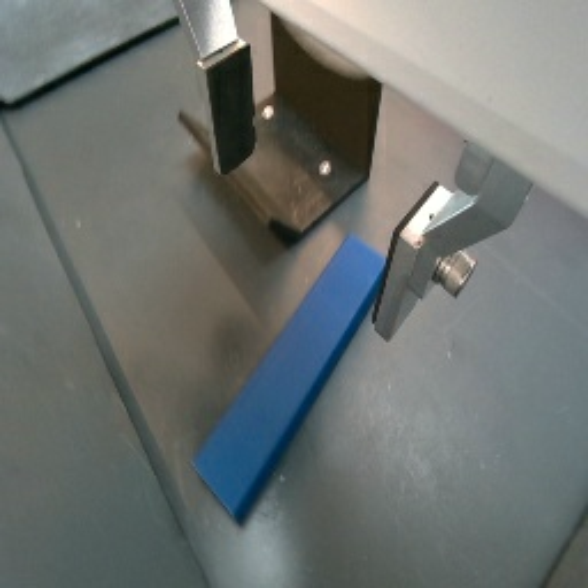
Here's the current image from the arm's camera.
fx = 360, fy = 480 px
The scene depth at the point at [194, 249] is 27.4 cm.
The scene depth at the point at [529, 327] is 23.4 cm.
The scene depth at the point at [150, 515] is 17.7 cm.
The scene depth at the point at [242, 561] is 18.4 cm.
The scene depth at the point at [120, 494] is 17.6 cm.
